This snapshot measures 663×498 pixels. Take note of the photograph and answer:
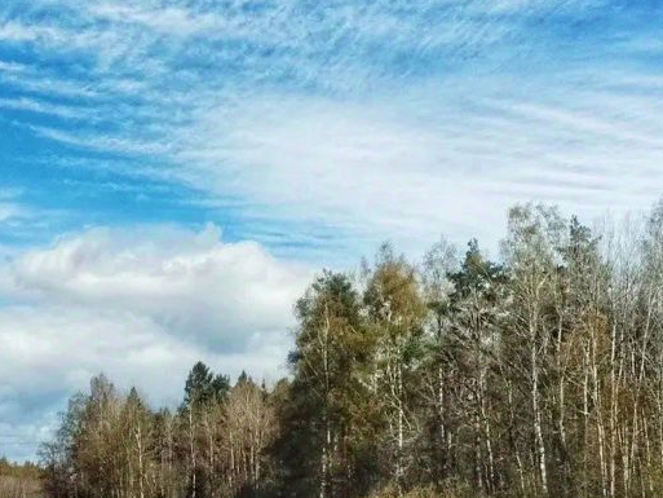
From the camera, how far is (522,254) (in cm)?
6074

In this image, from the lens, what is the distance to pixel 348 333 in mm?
69607

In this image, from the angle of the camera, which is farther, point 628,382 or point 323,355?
point 323,355

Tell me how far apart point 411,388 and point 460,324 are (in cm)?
603

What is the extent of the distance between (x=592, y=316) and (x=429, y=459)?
1322cm

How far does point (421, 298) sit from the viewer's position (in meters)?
74.3

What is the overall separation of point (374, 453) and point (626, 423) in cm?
1723

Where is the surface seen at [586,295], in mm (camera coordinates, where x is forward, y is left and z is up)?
(60720, -13055, -2369)

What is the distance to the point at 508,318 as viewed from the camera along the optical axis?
2489 inches

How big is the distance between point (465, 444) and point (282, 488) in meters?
13.9

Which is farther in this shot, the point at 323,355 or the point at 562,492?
the point at 323,355

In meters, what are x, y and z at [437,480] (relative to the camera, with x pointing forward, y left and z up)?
(61.65, -5.48, -12.01)

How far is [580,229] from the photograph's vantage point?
63.2m

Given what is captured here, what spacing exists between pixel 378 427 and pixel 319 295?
9.34 m

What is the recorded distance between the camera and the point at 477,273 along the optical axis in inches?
2591

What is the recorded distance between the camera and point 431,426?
6698cm

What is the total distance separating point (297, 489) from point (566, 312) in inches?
839

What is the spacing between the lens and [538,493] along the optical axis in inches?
2186

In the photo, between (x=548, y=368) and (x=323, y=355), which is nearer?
(x=548, y=368)

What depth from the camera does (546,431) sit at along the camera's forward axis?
58710mm

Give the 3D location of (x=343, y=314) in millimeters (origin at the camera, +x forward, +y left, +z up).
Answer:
(71998, -690, -4023)
